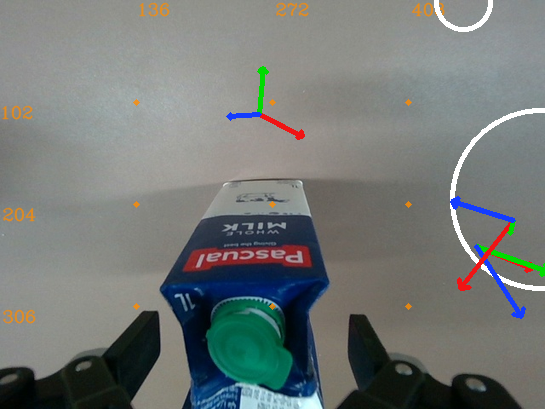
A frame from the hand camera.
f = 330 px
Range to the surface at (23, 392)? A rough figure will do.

Around 9 cm.

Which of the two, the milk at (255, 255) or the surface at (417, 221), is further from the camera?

The surface at (417, 221).

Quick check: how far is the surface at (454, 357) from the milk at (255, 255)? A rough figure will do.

Around 34 cm.

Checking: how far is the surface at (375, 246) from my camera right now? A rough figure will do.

Around 33 cm.

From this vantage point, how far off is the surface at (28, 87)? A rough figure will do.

Around 28 cm.

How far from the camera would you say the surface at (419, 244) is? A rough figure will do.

Around 33 cm.

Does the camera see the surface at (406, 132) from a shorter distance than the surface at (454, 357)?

Yes.

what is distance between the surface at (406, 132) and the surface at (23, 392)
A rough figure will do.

Around 31 cm.

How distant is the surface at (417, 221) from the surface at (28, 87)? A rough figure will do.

Around 38 cm.

